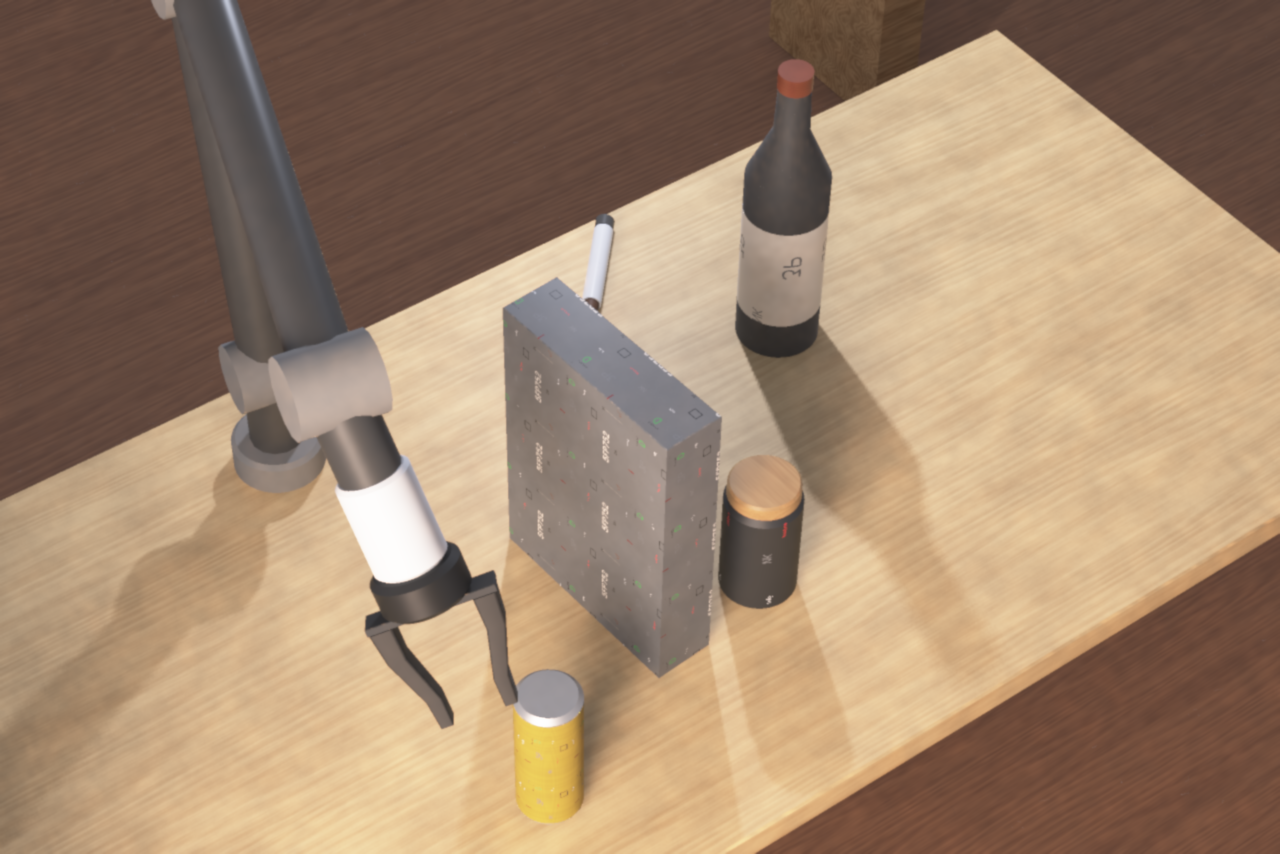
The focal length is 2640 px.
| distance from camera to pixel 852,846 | 2.77 m |
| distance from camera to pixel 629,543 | 2.06 m |
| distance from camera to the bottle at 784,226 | 2.26 m |
